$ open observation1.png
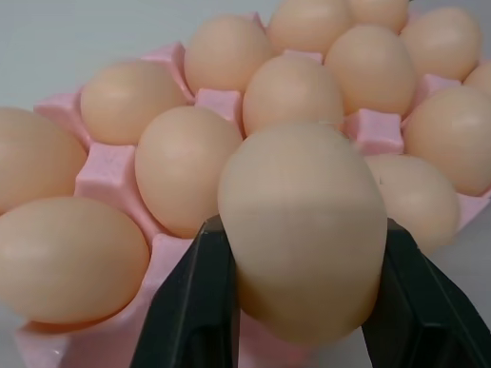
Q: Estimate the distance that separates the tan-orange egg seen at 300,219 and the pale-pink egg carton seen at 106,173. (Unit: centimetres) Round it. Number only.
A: 8
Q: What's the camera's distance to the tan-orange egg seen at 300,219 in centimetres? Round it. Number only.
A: 7
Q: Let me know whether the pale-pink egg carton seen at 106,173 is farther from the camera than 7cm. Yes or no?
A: yes
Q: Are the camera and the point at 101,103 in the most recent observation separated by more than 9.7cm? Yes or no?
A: yes
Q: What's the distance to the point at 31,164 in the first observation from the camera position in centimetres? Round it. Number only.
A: 12
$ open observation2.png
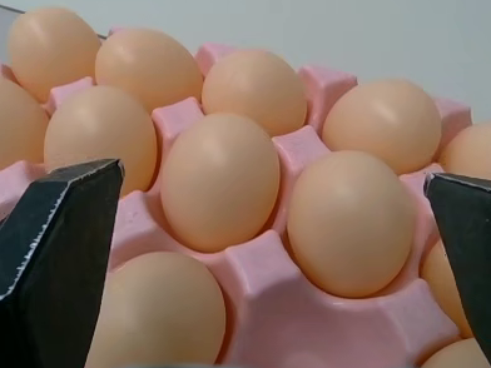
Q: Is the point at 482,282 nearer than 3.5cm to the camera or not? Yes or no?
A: no
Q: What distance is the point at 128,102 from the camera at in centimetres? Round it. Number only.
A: 17
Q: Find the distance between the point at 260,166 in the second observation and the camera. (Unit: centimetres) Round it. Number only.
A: 16
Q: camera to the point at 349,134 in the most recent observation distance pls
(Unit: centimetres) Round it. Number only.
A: 17
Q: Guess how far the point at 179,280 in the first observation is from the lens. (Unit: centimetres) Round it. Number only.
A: 7
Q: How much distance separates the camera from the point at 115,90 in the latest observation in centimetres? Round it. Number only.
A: 17
